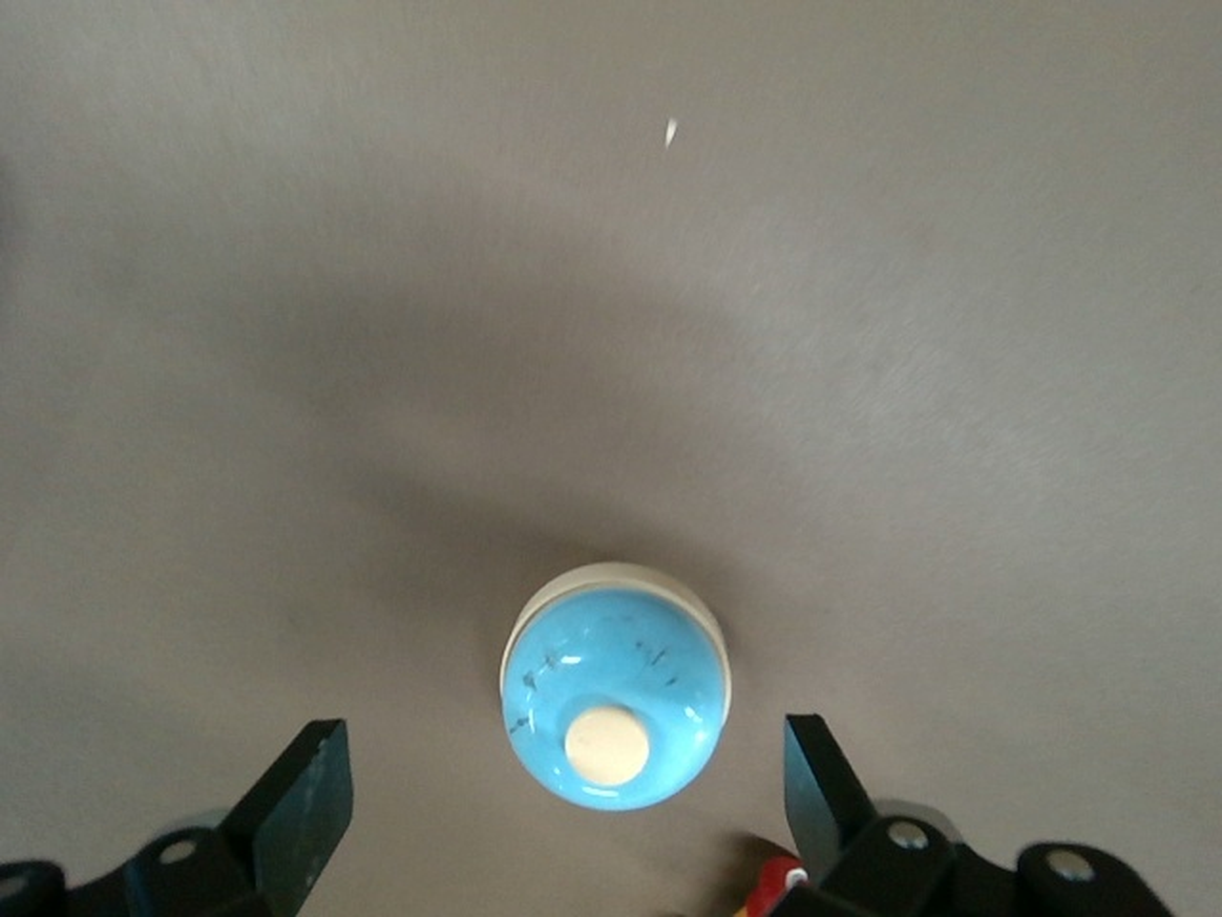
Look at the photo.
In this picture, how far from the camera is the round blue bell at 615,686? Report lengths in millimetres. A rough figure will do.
173
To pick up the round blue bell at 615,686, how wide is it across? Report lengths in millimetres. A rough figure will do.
58
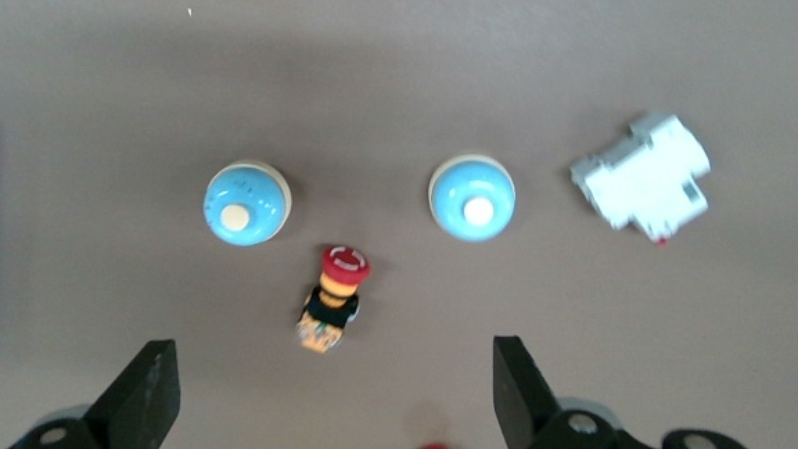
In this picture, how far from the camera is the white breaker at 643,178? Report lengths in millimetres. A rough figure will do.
362
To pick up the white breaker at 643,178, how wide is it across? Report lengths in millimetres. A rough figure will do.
81
